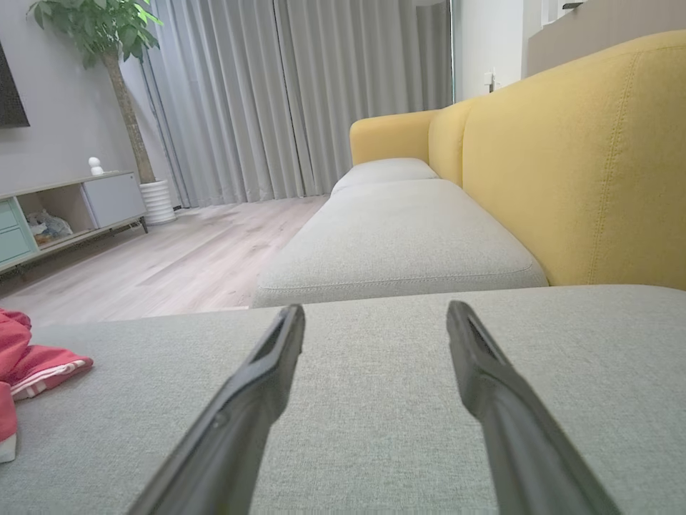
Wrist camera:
camera depth of pixel (95,171) - 2.75 m
3D dist pixel (95,171) to pixel (567,350) - 3.26 m
pixel (343,114) z-depth - 3.51 m
pixel (567,350) camera range - 0.29 m
farther from camera (pixel (316,66) vs pixel (80,38)) - pixel (316,66)
pixel (323,58)-pixel (499,245) closer to camera - pixel (499,245)
pixel (323,58) to pixel (80,38) straight line - 1.87 m
